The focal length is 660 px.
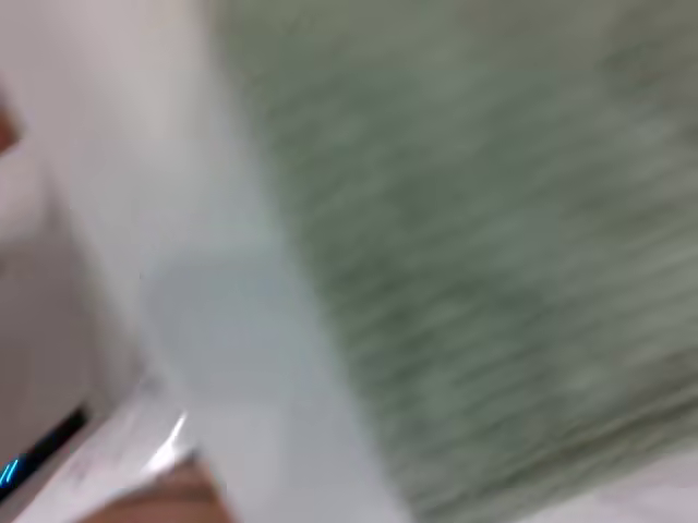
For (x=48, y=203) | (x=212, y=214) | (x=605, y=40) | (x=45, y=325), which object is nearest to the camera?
(x=605, y=40)

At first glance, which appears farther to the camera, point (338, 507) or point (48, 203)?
point (48, 203)

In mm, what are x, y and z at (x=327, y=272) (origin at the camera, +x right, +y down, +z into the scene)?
(-9, 3, 209)

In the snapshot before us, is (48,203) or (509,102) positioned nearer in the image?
(509,102)

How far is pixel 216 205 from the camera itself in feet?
0.69

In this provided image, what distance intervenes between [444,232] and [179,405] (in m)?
0.11

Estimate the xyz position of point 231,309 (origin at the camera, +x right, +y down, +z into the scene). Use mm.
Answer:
(-41, 15, 218)

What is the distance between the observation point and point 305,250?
0.683ft

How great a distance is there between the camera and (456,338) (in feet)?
0.69

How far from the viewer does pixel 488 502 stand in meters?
0.22

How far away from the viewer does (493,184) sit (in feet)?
0.64

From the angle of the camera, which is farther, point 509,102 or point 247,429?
point 247,429

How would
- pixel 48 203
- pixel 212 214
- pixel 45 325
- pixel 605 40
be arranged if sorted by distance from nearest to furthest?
pixel 605 40 < pixel 212 214 < pixel 45 325 < pixel 48 203

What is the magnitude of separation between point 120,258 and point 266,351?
0.186ft

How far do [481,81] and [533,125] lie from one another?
2.0 cm

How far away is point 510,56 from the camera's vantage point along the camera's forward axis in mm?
188

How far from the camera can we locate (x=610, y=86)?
0.618ft

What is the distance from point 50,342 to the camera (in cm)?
58.4

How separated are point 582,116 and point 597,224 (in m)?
0.03

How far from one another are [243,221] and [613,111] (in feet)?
0.38

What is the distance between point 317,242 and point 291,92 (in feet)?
0.15

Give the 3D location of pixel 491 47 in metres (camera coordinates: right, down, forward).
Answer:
(0.038, -0.061, 0.187)

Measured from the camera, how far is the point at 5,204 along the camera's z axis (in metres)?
0.69
